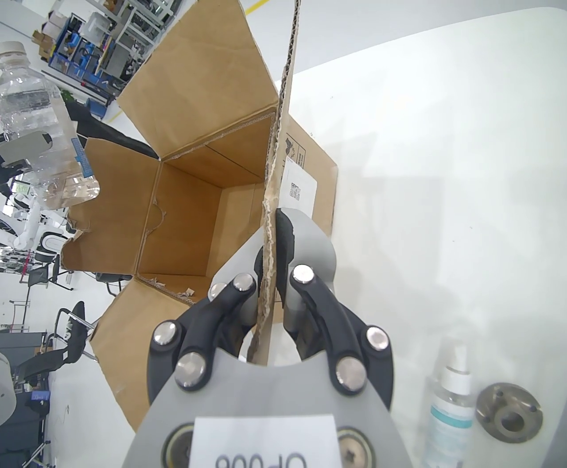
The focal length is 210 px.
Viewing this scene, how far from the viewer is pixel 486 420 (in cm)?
17.4

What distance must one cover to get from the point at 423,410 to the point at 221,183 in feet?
1.553

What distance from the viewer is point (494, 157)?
219mm

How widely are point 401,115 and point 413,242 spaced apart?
0.185m

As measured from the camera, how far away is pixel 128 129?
3.474 metres

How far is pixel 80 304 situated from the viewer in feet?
6.043

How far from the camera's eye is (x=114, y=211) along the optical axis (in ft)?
1.089

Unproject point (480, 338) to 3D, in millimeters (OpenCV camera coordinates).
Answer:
(214, 116, 200)

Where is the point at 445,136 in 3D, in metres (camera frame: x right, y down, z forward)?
(0.217, -0.115, 0.254)

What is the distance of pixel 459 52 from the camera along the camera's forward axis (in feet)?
0.838

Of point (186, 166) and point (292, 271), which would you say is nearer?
point (292, 271)

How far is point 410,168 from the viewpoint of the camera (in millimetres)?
275

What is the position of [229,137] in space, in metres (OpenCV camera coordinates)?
(-0.065, -0.123, 0.292)

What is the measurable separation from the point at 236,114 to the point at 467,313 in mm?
347

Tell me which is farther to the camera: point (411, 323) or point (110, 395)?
point (110, 395)

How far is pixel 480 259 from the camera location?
0.699 ft

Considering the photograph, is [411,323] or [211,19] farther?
[411,323]

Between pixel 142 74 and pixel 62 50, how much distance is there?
20.274 ft

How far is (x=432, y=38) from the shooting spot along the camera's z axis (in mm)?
280

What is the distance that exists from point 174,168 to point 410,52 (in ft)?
1.437

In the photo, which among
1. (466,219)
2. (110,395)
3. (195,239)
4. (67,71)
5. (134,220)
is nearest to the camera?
(466,219)

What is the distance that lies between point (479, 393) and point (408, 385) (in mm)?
69

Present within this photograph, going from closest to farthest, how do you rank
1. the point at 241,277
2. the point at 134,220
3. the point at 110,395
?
the point at 241,277 → the point at 134,220 → the point at 110,395
